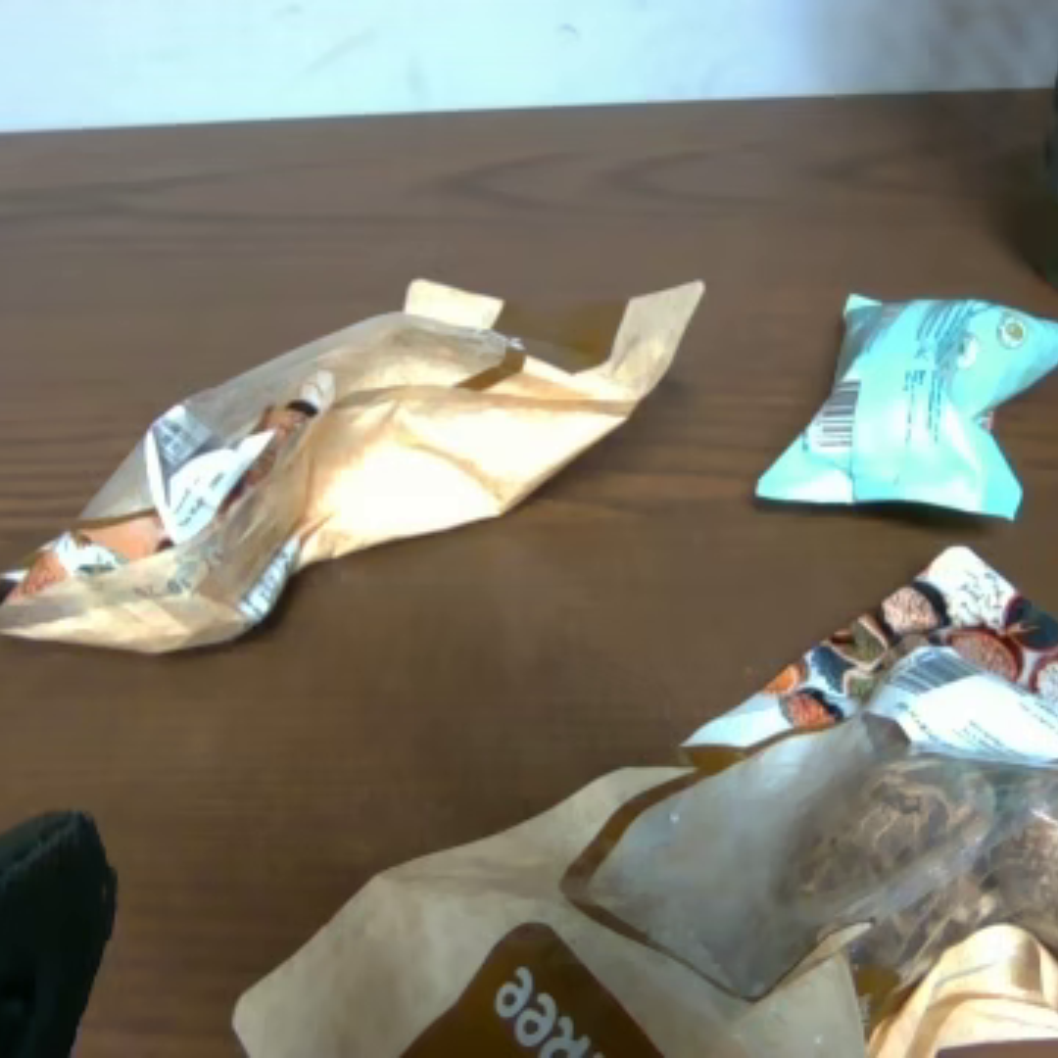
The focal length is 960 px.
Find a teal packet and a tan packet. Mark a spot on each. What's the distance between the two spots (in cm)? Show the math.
Teal packet: pixel (941, 357), depth ≈ 30.4 cm
Tan packet: pixel (380, 439), depth ≈ 28.8 cm
Gap in the image plane ≈ 17.8 cm
Depth gap = 30.4 − 28.8 = 1.6 cm
Total distance = √(gap in the image plane² + depth gap²) = √(17.8² + 1.6²) = 17.9 cm
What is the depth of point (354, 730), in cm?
26.2
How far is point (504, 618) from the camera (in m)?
0.29
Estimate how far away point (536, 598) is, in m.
0.29
